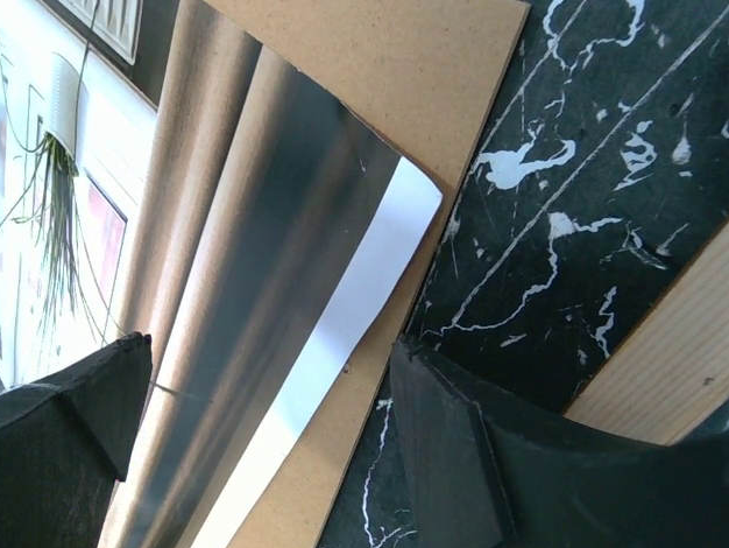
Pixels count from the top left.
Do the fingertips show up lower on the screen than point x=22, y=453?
no
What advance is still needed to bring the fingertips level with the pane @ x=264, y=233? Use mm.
45 millimeters
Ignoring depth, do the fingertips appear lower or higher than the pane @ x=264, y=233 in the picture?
lower
